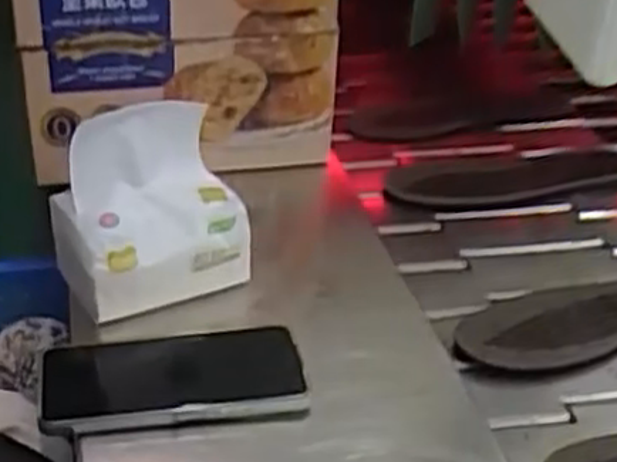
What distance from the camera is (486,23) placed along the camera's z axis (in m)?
1.315

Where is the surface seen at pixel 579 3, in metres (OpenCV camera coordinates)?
(0.232, -0.195, 0.885)

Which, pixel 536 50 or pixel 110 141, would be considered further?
pixel 536 50

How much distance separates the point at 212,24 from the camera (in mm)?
797

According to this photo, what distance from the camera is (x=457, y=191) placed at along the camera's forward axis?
93.2 centimetres

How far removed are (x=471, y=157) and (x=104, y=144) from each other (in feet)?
1.607

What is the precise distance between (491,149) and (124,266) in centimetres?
54.7

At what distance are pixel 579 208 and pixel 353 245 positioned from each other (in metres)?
0.254

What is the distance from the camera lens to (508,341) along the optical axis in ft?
2.373

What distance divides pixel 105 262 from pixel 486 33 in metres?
0.854

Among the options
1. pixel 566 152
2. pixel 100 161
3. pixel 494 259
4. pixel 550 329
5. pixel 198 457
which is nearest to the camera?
pixel 198 457

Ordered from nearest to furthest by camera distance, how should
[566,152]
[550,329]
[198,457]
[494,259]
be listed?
[198,457], [550,329], [494,259], [566,152]

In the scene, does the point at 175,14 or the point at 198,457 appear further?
the point at 175,14

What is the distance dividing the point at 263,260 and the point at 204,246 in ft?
0.325

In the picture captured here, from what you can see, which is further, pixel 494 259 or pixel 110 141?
pixel 494 259

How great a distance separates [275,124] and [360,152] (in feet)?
0.602

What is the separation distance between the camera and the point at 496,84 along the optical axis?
1205 millimetres

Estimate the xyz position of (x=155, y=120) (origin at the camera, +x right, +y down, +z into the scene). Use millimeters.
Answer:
(-110, -78, 674)

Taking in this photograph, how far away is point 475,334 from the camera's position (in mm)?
727

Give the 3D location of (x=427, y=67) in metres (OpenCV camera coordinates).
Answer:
(0.137, -0.192, 1.179)

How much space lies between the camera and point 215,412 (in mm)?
563

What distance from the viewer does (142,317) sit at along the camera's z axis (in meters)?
0.664

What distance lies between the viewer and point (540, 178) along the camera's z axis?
97.4cm
